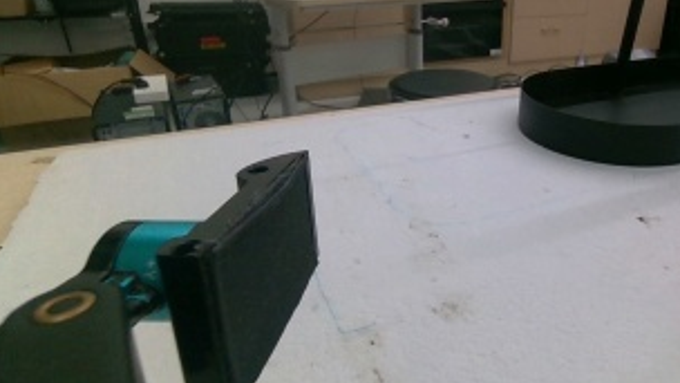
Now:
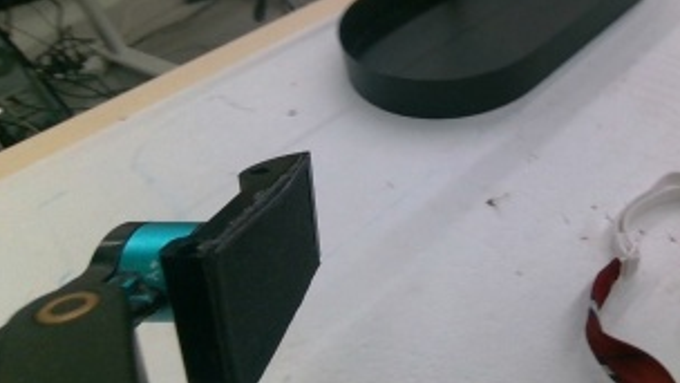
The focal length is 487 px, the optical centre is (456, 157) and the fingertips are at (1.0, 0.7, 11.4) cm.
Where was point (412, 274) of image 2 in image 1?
[560, 246]
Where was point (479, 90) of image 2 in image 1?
[639, 142]
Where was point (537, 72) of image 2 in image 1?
out of view
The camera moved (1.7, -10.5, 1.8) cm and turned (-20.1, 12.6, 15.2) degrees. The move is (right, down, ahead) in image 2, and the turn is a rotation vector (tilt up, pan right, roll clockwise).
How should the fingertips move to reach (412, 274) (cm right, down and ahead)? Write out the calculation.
Same point in image 1: (560, 246)
Lens distortion: small
Without the rotation = (560, 246) rotated by (20.1, -12.6, -15.2) degrees = (448, 59)
Parallax in y = 59 − 274 = -215 px
Pixels from centre = 59 − 157 = -98 px
Depth = (focal length × move down − pixels from centre × move ahead) / parallax = (487 × (-10.5) − (-98) × 1.8) / (-215) = (-5113.5 − (-176.4)) / (-215) = -4937.1 / (-215) = 23.0 cm
Right of the camera = (x − centre x) × depth / focal length = (412 − 456) × 23.0 / 487 = -2.1 cm
Down from the camera = (y − centre y) × depth / focal length = (274 − 157) × 23.0 / 487 = 5.5 cm
Offset = (right, down, depth) − fingertips = (-2.1, 5.5, 23.0) − (1.0, 0.7, 11.4) = (-3.1, 4.8, 11.6) cm
Would the fingertips close on that exact spot? no
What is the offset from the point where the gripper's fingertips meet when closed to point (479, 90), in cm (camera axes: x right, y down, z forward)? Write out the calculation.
Same point in image 1: (639, 142)
Lens distortion: small
Without the rotation = (639, 142) rotated by (20.1, -12.6, -15.2) degrees = (502, -68)
Parallax in y = -68 − 90 = -158 px
Pixels from centre = -68 − 157 = -225 px
Depth = (focal length × move down − pixels from centre × move ahead) / parallax = (487 × (-10.5) − (-225) × 1.8) / (-158) = (-5113.5 − (-405)) / (-158) = -4708.5 / (-158) = 29.8 cm
Right of the camera = (x − centre x) × depth / focal length = (479 − 456) × 29.8 / 487 = 1.4 cm
Down from the camera = (y − centre y) × depth / focal length = (90 − 157) × 29.8 / 487 = -4.1 cm
Offset = (right, down, depth) − fingertips = (1.4, -4.1, 29.8) − (1.0, 0.7, 11.4) = (0.4, -4.8, 18.4) cm
Would the fingertips close on that exact spot? no
